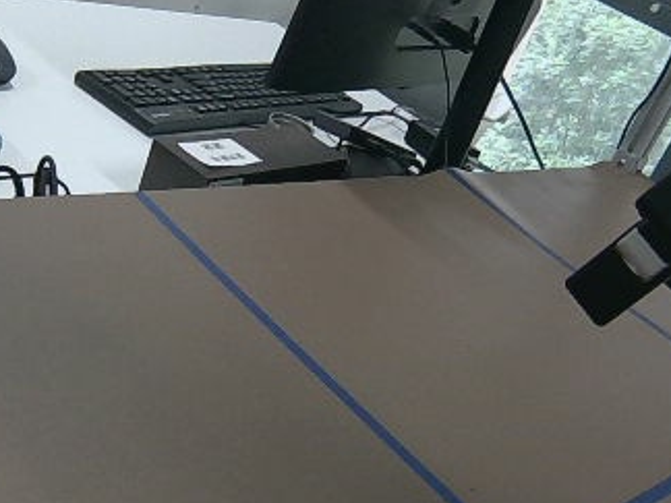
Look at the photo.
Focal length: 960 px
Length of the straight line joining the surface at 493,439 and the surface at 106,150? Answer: Approx. 57.4 centimeters.
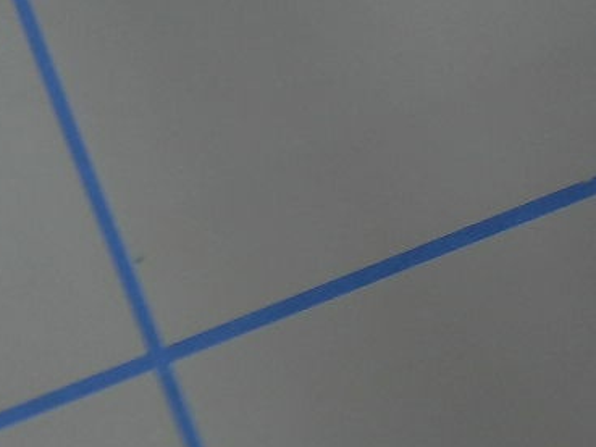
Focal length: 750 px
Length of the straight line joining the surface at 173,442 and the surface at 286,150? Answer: Approx. 18.1 centimeters.
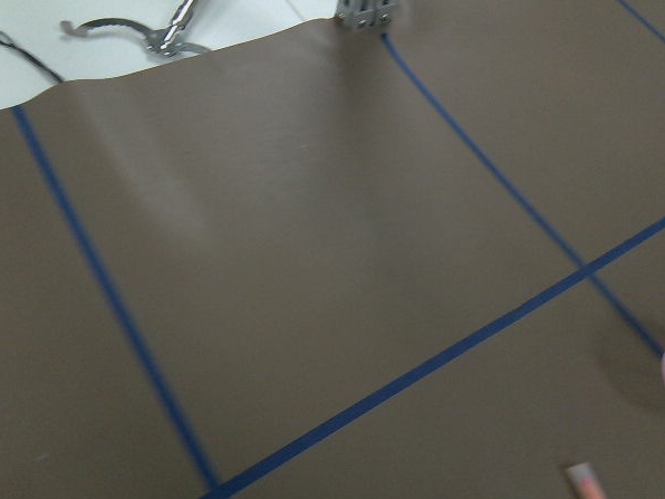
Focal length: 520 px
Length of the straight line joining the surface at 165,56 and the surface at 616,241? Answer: Approx. 55.6 centimeters.
